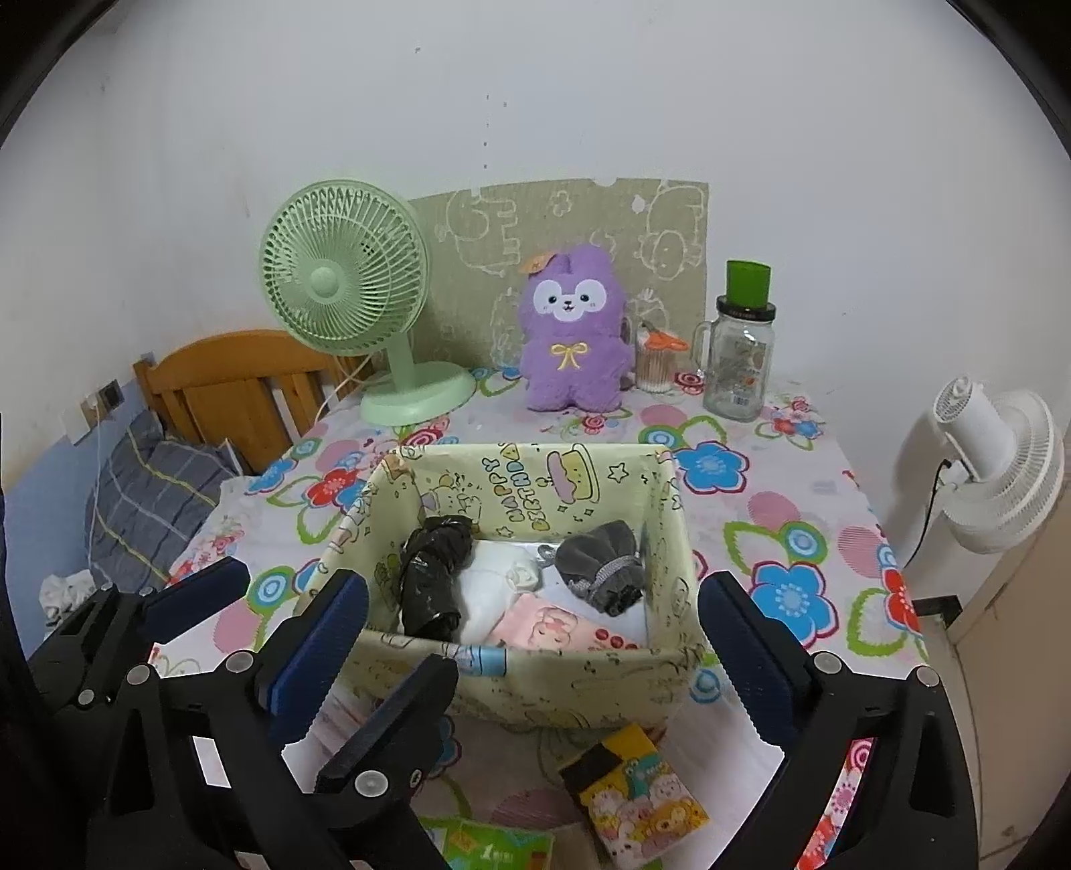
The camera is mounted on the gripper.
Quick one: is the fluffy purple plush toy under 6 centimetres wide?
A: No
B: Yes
A

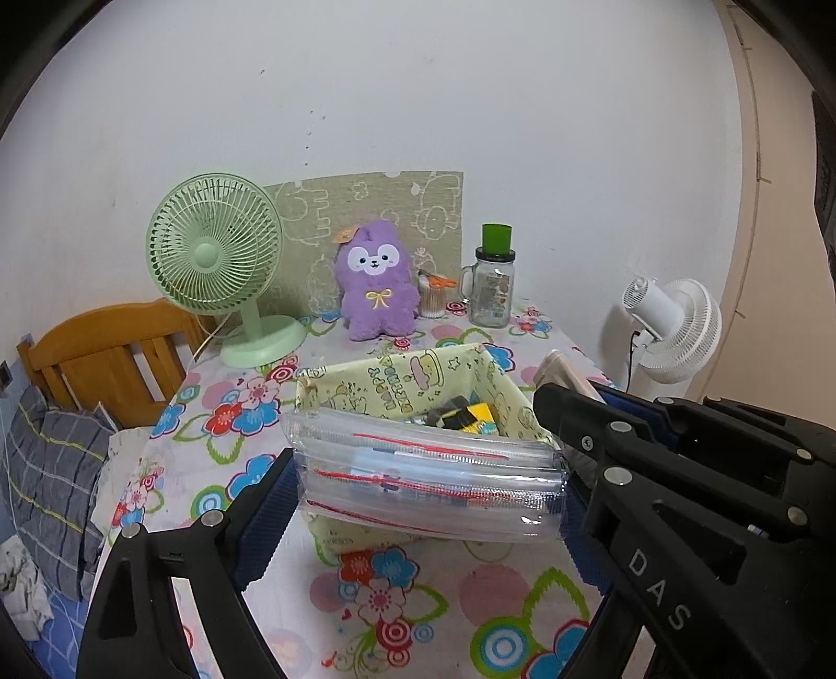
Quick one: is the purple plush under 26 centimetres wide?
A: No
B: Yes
B

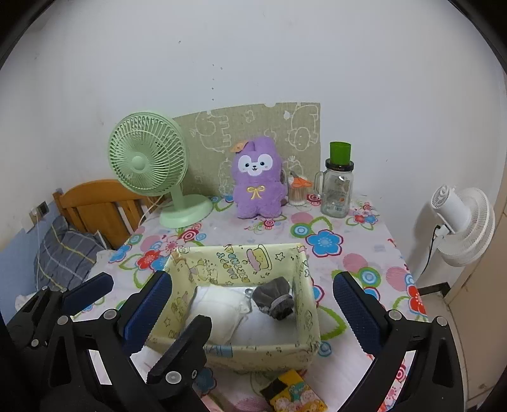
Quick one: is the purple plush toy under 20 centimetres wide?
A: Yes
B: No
A

